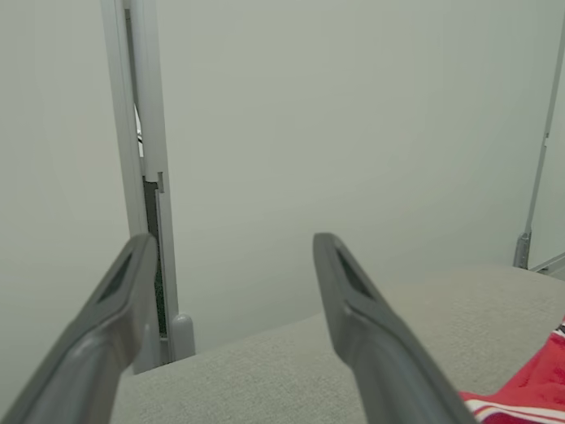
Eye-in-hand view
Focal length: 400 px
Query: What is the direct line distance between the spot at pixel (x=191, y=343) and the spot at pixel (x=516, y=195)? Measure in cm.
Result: Looks like 91.5 centimetres.
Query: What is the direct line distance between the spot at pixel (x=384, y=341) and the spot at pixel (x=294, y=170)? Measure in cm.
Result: Looks like 67.5 centimetres.
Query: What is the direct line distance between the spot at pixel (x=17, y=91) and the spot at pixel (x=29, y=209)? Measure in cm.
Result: Looks like 16.2 centimetres.
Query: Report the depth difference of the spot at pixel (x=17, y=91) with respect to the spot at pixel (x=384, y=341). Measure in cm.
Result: It's 41.8 centimetres farther away.
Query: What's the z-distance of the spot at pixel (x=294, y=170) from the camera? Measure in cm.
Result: Its depth is about 74.1 centimetres.
